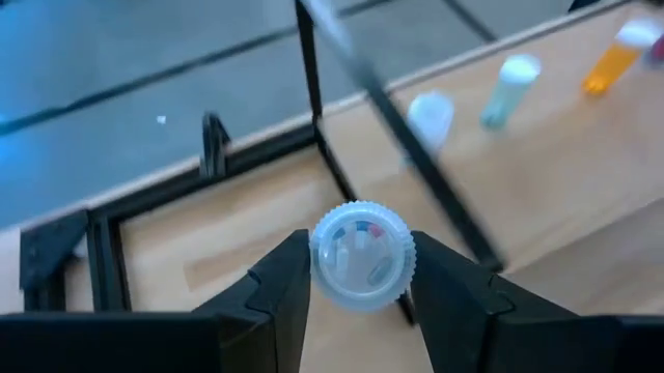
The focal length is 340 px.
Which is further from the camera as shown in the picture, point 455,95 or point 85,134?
point 85,134

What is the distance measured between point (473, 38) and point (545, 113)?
5.371 feet

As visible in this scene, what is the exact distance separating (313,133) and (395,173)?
0.106 metres

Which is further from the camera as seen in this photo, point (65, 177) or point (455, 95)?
point (65, 177)

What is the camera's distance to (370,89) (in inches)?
6.33

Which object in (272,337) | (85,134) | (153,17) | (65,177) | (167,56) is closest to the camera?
(272,337)

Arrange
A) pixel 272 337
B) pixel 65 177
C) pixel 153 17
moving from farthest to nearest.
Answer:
1. pixel 153 17
2. pixel 65 177
3. pixel 272 337

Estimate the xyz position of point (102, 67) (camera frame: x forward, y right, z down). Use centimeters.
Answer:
(169.1, -118.0, -61.8)

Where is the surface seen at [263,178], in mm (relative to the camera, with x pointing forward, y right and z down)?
(336, -71, -10)

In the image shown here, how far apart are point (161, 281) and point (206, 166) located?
0.367ft

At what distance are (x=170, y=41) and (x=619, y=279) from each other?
203.6cm

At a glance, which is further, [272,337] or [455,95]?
[455,95]

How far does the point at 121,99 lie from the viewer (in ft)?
5.185

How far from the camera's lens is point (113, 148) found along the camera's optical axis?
1.449 m

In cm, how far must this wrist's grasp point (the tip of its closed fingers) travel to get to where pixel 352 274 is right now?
1.1

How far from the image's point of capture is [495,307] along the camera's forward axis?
2.42 inches

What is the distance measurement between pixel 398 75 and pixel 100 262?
1517 mm

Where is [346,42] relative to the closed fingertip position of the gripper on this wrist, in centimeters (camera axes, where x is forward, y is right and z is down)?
(7.1, -0.4, -9.8)

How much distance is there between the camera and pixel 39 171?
1.411 metres

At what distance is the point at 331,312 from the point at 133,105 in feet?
5.481

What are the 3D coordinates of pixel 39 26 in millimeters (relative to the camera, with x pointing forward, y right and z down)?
(1869, -1651, -914)

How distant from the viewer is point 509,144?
289 mm

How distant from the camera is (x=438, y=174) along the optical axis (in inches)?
5.17

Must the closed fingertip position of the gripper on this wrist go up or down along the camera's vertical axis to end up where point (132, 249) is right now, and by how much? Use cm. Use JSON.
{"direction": "down", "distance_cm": 3.6}

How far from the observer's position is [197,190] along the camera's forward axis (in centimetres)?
32.6

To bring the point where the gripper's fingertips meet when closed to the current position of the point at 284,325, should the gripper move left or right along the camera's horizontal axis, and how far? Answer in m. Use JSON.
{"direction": "left", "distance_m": 0.020}

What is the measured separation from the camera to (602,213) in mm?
255
